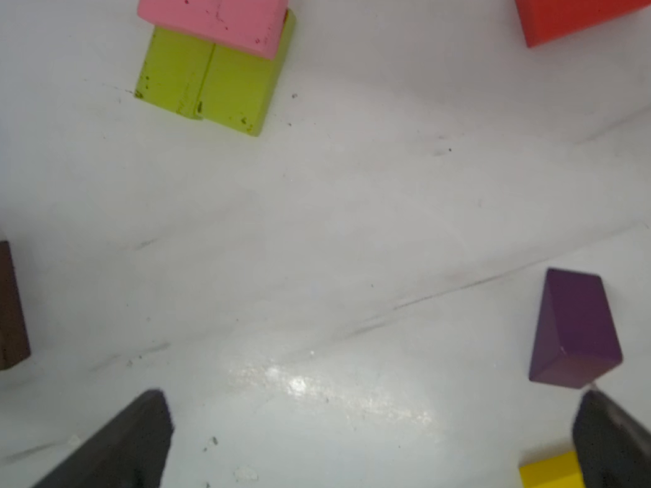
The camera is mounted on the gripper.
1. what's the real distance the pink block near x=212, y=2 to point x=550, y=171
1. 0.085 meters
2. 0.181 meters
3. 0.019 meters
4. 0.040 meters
2
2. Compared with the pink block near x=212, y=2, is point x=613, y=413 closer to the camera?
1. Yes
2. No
1
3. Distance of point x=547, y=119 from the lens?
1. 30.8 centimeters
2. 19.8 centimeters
2
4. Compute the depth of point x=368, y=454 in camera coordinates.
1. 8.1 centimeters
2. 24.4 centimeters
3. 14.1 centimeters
2
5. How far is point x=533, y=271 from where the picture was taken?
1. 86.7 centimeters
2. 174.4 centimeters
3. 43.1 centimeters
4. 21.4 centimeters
4
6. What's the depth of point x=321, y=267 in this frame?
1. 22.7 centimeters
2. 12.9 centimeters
1
